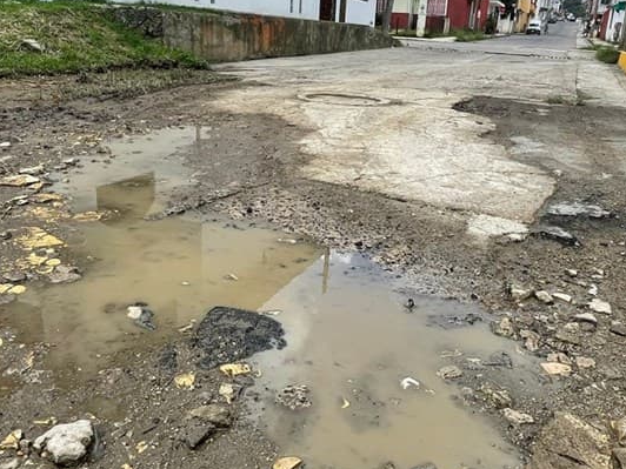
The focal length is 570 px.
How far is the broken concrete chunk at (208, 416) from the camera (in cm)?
164.1
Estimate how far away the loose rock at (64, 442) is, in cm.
148.3
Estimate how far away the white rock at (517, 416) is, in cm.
172.5
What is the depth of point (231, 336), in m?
2.064
